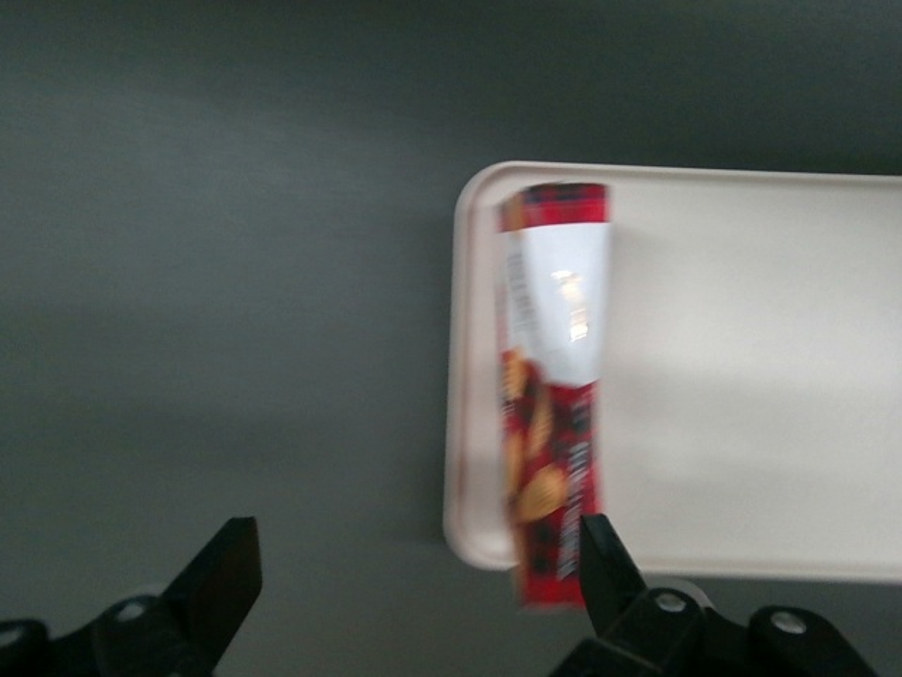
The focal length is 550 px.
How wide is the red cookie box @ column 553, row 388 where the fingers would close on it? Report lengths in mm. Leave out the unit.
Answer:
52
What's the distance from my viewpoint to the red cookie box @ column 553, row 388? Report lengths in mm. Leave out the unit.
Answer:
282
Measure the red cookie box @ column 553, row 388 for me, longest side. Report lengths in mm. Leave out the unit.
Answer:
217
